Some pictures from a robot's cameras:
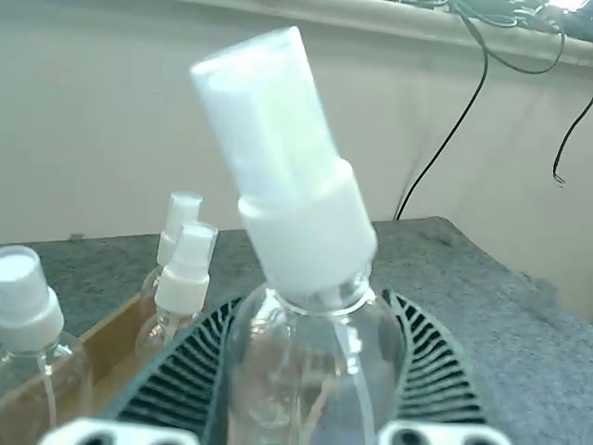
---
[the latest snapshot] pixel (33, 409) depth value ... 180 millimetres
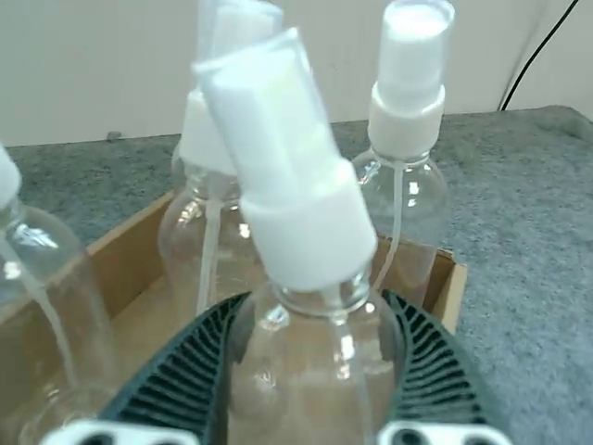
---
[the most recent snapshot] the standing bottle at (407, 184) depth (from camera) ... 140 millimetres
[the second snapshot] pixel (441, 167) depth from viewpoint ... 342 millimetres
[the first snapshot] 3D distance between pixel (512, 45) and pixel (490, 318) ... 332 millimetres
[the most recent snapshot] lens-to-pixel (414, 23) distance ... 107 millimetres
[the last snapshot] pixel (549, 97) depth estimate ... 456 millimetres
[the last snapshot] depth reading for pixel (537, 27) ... 405 millimetres
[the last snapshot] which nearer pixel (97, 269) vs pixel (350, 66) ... pixel (97, 269)
